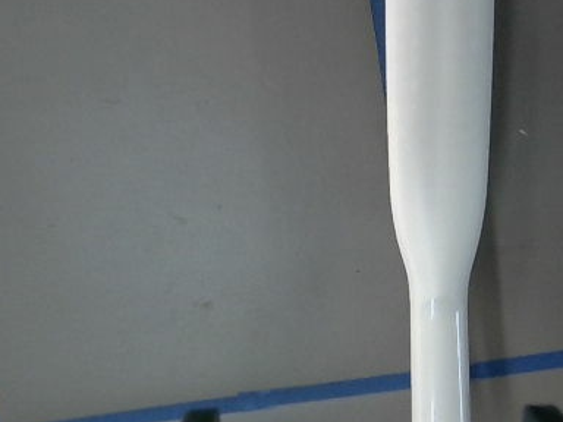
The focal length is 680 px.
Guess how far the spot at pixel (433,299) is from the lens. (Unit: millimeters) Roughly 268 mm
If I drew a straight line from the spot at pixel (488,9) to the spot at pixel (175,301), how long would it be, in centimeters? Roughly 20 cm
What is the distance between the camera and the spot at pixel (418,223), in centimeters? Roughly 26 cm
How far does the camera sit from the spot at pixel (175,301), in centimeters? Roughly 34 cm
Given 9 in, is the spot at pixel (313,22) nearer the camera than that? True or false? False
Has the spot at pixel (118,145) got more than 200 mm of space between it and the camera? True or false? True
